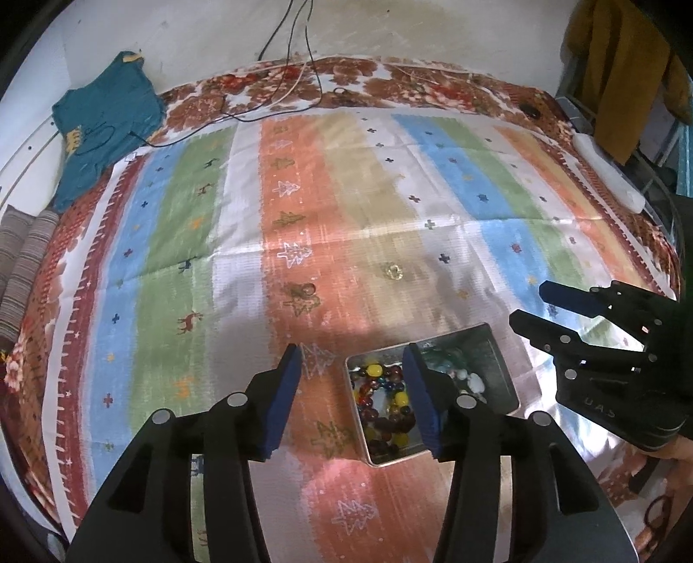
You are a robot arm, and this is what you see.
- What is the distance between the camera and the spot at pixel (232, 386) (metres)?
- Close to 0.235 metres.
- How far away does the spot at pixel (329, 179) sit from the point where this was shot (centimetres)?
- It's roughly 40.9 centimetres from the lens.
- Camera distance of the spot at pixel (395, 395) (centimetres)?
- It's roughly 24.1 centimetres from the lens.
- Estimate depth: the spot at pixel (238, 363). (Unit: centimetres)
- It's roughly 24.8 centimetres from the lens.
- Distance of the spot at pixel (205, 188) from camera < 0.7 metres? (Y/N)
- Y.
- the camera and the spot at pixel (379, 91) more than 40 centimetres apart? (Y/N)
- Y.
